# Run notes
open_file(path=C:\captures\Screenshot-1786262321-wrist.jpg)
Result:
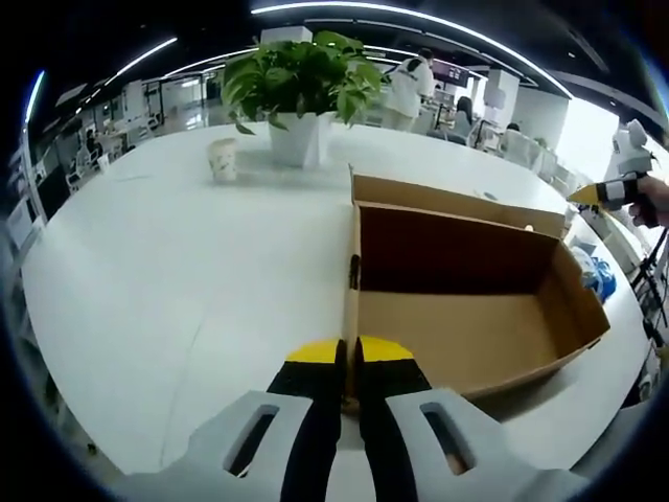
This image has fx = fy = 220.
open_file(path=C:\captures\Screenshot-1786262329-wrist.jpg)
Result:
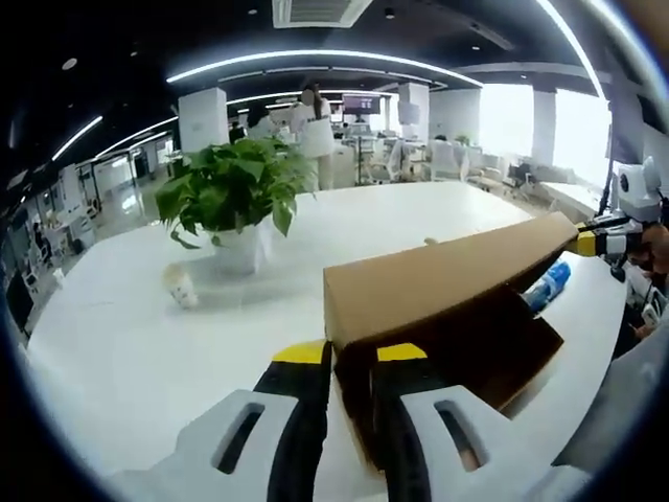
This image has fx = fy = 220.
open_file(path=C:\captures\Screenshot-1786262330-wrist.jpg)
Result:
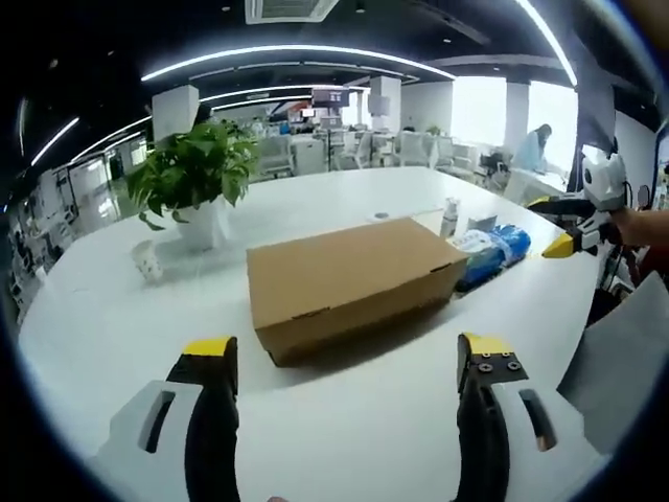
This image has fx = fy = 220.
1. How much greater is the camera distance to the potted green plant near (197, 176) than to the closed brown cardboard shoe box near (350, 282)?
4.8 inches
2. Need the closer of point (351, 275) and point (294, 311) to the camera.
point (294, 311)
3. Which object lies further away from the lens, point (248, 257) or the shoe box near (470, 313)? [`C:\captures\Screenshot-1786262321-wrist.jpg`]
point (248, 257)
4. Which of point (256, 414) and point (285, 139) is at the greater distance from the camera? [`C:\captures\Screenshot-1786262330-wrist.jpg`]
point (285, 139)
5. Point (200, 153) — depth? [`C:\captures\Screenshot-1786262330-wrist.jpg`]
14.1 inches
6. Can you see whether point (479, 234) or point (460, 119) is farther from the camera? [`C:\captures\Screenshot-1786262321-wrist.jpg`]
point (460, 119)
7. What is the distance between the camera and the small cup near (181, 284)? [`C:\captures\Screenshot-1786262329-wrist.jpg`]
13.8 inches
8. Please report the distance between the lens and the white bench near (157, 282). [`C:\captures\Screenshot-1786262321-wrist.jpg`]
8.1 inches
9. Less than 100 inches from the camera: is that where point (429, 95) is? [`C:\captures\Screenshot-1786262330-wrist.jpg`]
no
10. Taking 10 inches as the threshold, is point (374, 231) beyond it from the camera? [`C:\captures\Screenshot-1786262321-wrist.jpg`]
no
